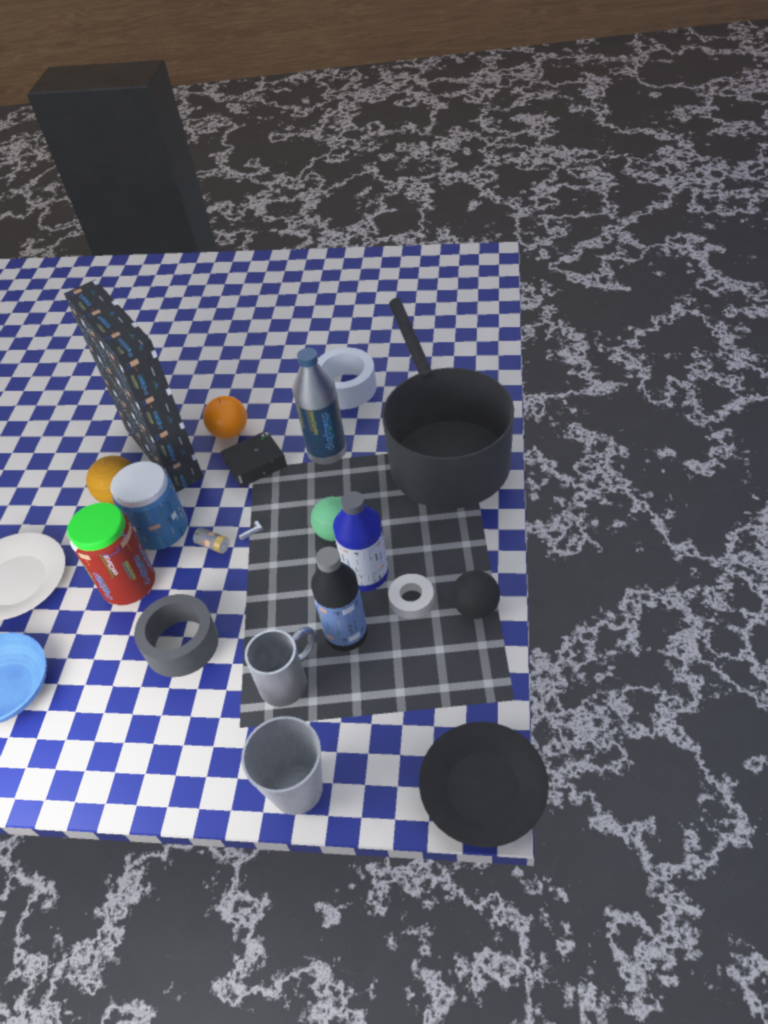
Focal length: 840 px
Operator: Which lies at a shorter distance from the camera: the bottle @ (318,410) or the point at (252,781)? Use a full sentence.
Robot: The nearer to the camera, of the bottle @ (318,410) and the point at (252,781), is the point at (252,781).
Operator: Note to self: check how much farther the battery @ (211,540) is from the camera than the plate @ (483,784). No need to be exact. Use a full sentence.
Robot: Subtracting the depth of the plate @ (483,784) from that of the battery @ (211,540) gives 26 centimetres.
Operator: Please compute the straight-line distance between the point at (147,453) and the plate @ (483,784). No need to be exact. Use a full sentence.
Robot: The 3D distance between the point at (147,453) and the plate @ (483,784) comes to 78 centimetres.
